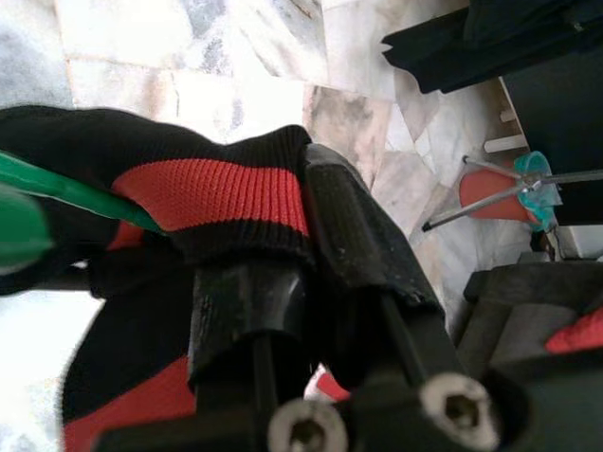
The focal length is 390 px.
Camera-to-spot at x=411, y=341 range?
72mm.
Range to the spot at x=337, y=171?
68mm.
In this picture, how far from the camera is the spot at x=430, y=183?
1275mm.
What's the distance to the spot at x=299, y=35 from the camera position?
1015mm.
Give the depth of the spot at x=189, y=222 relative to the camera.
62mm.
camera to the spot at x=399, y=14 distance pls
1226mm.
